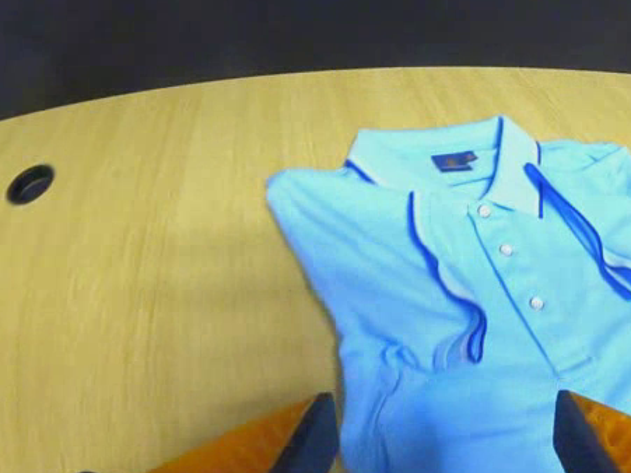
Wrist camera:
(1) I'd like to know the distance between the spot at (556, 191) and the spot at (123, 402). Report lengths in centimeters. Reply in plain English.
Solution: That's roughly 34.9 centimetres.
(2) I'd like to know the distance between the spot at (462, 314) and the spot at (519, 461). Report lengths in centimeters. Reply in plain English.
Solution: That's roughly 10.4 centimetres.
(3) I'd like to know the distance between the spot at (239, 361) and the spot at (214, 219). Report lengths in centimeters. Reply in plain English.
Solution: That's roughly 12.6 centimetres.
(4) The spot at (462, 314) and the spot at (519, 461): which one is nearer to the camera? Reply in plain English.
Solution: I'd say the spot at (519, 461).
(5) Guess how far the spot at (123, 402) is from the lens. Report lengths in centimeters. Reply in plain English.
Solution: 23.6 centimetres.
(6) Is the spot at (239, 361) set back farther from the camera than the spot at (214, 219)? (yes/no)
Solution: No
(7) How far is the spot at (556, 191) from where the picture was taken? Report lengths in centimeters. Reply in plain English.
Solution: Estimated at 30.9 centimetres.
